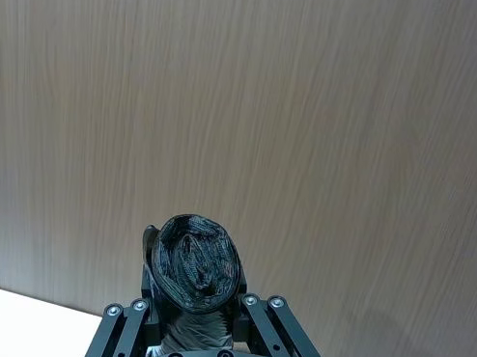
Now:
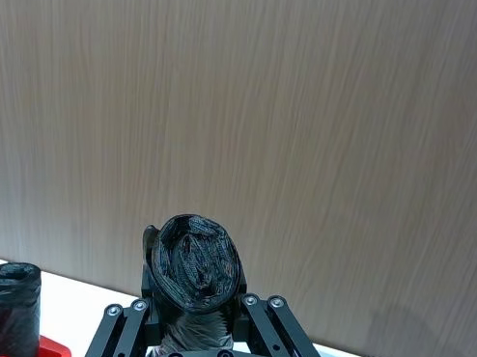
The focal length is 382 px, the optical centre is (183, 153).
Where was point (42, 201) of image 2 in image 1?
[2, 217]
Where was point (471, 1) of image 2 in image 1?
[417, 34]
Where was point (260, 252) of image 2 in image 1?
hidden
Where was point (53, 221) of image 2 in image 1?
[14, 238]
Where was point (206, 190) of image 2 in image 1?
[169, 208]
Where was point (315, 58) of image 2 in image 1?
[275, 82]
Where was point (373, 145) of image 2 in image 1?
[330, 167]
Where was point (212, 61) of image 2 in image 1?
[176, 81]
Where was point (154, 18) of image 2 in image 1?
[119, 38]
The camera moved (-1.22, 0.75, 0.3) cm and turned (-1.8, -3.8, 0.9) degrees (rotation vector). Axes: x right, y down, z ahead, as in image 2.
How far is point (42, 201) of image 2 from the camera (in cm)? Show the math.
In image 1: (2, 217)
Lens distortion: small
Corrected for the turn = (2, 217) rotated by (1.8, 3.8, -0.9) degrees = (34, 206)
Disparity in x = 34 - 42 = -8 px, too small to triangulate
Depth ≈ 52.6 cm
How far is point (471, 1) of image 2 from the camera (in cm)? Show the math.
In image 1: (417, 34)
Lens distortion: small
Corrected for the turn = (417, 34) rotated by (1.8, 3.8, -0.9) degrees = (454, 11)
Disparity in x = 454 - 471 = -17 px
Pixels from centre = 454 - 183 = 271 px
Depth = (focal length · move right - pixels from centre · move ahead) / disparity = (382 · (-1.22) - 271 · 0.3) / (-17) = (-466.04 - 81.3) / (-17) = -547.34 / (-17) = 32.2 cm
